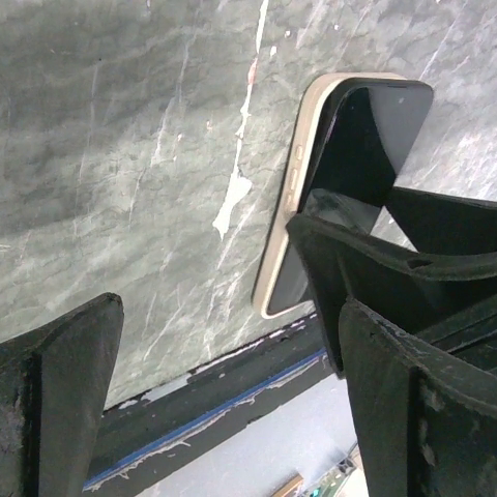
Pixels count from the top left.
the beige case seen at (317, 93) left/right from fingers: right 0.037 m
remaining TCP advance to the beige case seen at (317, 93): 0.104 m
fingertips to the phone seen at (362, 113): 0.123 m
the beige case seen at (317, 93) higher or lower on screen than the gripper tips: higher
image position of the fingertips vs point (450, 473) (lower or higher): higher
